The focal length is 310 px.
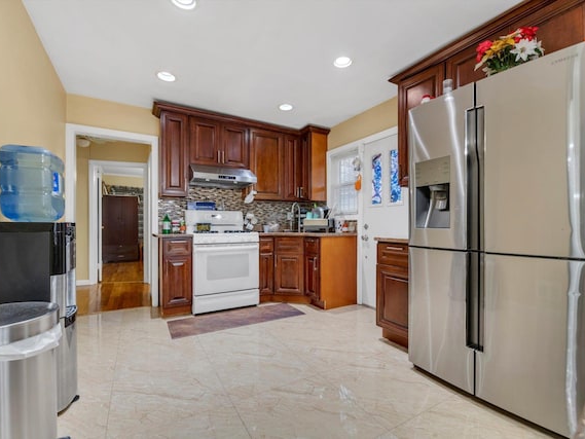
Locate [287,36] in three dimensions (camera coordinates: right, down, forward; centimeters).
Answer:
(-4, -138, 234)

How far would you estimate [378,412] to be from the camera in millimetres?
1651

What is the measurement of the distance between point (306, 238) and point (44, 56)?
9.84 feet

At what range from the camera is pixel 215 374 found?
2077 mm

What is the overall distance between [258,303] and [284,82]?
99.9 inches

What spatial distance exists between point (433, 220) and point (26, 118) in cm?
285

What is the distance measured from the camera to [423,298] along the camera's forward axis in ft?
6.62

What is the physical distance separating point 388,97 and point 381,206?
122cm

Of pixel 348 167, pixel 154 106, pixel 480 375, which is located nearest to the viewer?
pixel 480 375

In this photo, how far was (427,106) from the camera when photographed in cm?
198

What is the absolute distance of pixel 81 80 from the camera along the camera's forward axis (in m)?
3.08

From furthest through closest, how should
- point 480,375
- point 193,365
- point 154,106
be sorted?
point 154,106 > point 193,365 > point 480,375

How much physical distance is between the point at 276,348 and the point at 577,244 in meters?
2.05

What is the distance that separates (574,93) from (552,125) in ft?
0.49

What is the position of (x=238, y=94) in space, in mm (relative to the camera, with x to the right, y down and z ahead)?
(-589, -1361, 3363)

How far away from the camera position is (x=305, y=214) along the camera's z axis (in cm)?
464

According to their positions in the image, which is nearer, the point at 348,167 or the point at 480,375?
the point at 480,375

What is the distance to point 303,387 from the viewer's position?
6.30 ft

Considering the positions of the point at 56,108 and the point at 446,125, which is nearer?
the point at 446,125

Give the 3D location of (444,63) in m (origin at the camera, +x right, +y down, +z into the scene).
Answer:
(1.22, -1.25, 2.46)

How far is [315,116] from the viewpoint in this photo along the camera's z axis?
13.3 feet

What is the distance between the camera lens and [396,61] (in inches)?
105

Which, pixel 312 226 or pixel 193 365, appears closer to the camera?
pixel 193 365
